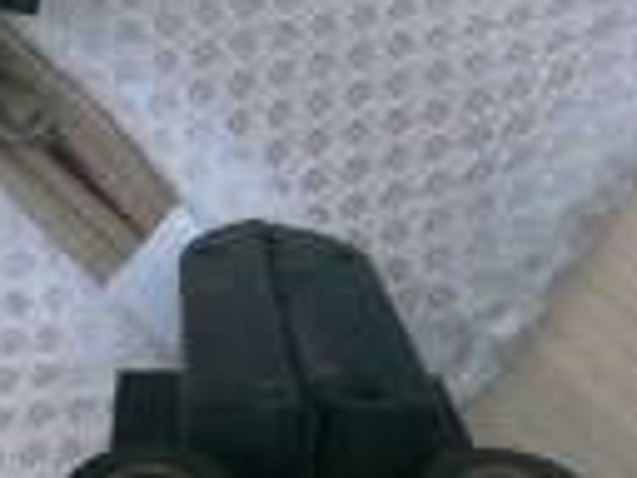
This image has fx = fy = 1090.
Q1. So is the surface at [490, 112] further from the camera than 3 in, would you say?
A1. Yes.

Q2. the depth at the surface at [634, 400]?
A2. 0.113 m.

